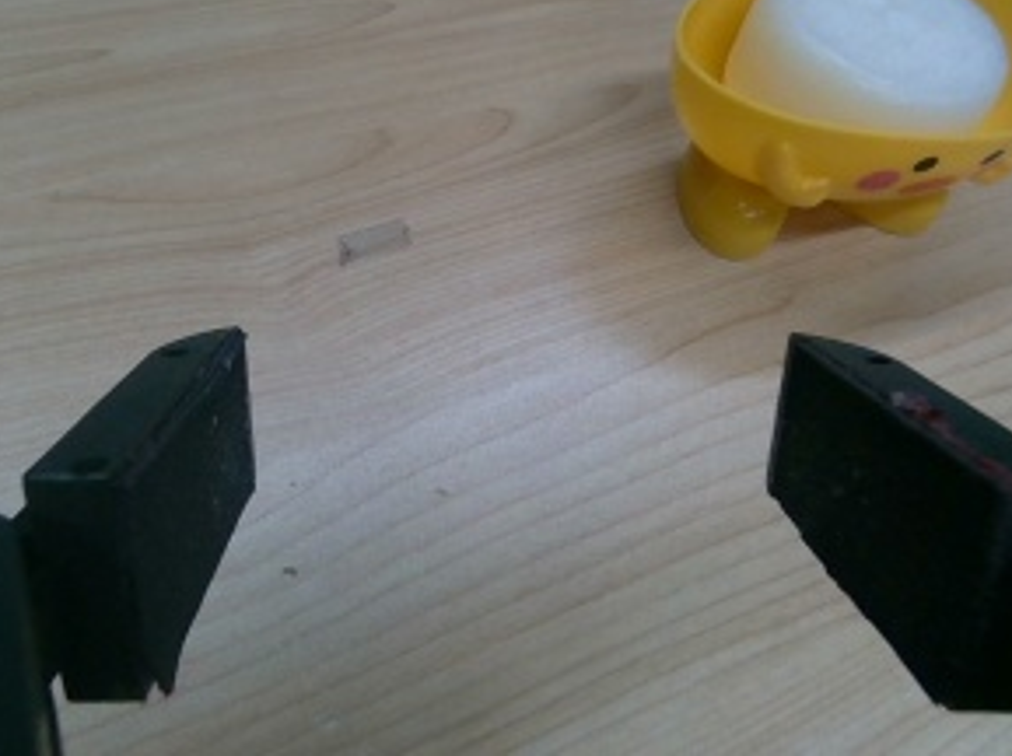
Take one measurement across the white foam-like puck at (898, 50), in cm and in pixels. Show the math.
True size: about 6.5 cm
Edge pixels: (747, 12), (1005, 77)
Apparent size = sqrt((1005 - 747)^2 + (77 - 12)^2) = 266 px
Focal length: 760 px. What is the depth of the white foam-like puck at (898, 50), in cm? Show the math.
Distance = focal length * true size / apparent size = 760 * 6.5 / 266 = 18.6 cm
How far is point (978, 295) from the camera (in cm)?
23.3
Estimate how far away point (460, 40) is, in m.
0.267
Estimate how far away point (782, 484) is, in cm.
9.7
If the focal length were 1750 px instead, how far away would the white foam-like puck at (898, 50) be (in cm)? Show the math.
Distance = focal length * true size / apparent size = 1750 * 6.5 / 266 = 42.8 cm
